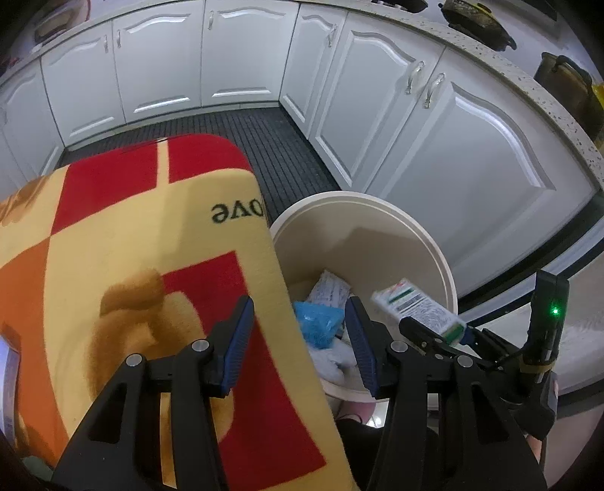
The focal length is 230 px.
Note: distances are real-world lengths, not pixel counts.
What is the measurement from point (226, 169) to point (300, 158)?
894 millimetres

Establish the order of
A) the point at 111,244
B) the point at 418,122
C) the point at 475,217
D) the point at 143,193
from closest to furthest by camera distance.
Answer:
the point at 111,244, the point at 143,193, the point at 475,217, the point at 418,122

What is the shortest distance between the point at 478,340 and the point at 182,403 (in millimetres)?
248

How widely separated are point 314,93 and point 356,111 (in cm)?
31.6

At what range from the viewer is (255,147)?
3.321 ft

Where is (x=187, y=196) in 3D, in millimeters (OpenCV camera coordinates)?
(-92, -42, 174)

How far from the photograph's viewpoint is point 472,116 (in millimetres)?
330

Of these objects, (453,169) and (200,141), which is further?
(453,169)

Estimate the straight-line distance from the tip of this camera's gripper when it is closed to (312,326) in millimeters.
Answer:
244

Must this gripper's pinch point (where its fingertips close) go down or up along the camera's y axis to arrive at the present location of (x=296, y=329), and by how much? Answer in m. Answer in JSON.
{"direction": "down", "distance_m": 0.020}

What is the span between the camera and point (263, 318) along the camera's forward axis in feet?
0.464

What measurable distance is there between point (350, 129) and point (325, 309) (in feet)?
2.132

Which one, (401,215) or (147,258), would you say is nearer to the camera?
(147,258)

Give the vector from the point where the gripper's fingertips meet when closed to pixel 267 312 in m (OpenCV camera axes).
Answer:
(-0.020, 0.007, 0.014)

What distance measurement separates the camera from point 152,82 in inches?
30.88

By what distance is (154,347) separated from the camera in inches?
4.49

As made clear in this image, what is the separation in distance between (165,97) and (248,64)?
18.86 inches

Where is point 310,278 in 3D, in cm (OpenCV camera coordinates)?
(2.4, 6.4, 47.0)

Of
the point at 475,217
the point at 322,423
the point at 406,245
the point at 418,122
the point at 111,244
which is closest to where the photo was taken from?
the point at 322,423

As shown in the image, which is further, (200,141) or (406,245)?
(406,245)

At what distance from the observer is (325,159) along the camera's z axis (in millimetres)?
925

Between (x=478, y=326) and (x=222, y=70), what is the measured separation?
1.429 meters

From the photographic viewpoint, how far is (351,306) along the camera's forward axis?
4.34 inches

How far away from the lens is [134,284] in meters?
0.129

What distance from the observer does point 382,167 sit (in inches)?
25.62

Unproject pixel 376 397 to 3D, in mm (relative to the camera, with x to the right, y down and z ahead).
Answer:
(26, 51, 65)

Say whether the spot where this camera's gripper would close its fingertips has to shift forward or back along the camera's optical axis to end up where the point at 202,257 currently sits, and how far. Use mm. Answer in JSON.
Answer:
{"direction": "forward", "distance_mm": 21}
